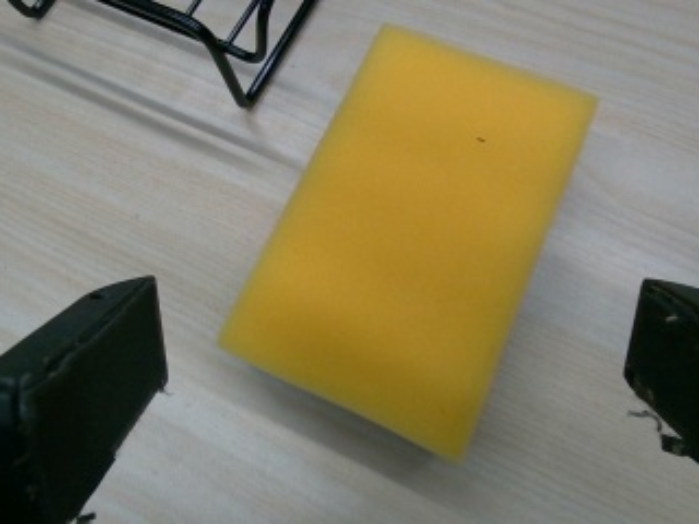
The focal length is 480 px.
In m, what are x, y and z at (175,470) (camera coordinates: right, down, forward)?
(-0.055, 0.066, 0.150)

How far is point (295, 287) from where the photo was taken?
13.6cm

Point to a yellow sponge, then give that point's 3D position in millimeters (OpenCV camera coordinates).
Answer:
(413, 232), at (19, -8, 137)

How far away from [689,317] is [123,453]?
0.518ft

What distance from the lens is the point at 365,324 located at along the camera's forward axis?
0.131 m

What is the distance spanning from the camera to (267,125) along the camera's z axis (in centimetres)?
18.0

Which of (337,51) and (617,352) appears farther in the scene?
(337,51)

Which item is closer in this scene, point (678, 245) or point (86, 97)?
point (678, 245)

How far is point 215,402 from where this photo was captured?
0.508ft

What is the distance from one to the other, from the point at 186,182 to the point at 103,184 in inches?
1.28

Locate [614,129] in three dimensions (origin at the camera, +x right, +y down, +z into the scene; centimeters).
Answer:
(9.5, -4.8, 16.9)

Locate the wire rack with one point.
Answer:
(228,70)

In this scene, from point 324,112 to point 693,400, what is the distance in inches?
5.76

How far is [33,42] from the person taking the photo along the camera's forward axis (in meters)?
0.198

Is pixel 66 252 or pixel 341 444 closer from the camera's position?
pixel 341 444

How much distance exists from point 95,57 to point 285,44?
0.079m

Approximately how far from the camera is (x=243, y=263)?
0.166m

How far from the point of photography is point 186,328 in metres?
0.162

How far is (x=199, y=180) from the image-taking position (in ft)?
0.577
